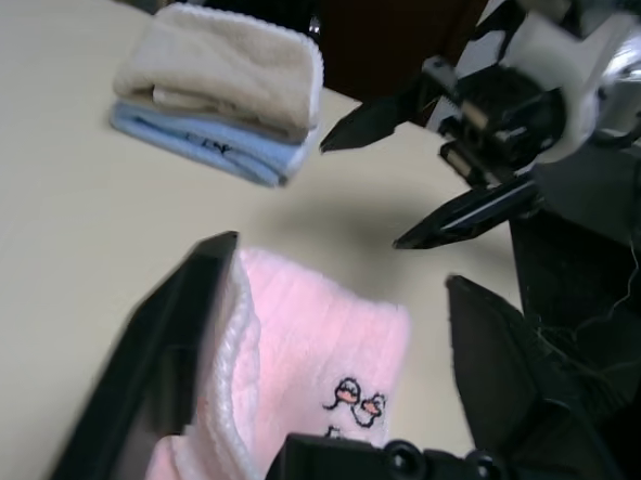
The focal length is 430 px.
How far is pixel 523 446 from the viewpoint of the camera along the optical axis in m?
0.085

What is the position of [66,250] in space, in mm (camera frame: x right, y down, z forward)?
(-157, 7, 263)

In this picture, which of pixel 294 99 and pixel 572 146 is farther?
pixel 294 99

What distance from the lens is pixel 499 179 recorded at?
0.774ft

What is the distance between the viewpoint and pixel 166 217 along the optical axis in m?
0.308

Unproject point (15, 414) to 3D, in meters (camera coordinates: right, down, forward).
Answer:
(-0.139, 0.079, 0.192)

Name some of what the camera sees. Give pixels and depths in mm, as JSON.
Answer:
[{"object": "folded light-blue towel", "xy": [205, 144], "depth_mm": 362}]

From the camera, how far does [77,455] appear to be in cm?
6.0

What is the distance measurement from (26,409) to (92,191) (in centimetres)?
16.0

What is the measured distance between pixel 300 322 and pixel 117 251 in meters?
0.127

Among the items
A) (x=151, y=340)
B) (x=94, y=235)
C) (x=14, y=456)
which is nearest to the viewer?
(x=151, y=340)

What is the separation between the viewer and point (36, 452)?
0.605 feet

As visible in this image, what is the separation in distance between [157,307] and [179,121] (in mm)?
292

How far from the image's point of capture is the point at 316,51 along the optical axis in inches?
14.83

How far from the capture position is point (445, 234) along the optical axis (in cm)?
21.3

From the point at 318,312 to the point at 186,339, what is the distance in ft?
0.616

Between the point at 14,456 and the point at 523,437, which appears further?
the point at 14,456

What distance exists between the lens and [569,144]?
0.236 metres
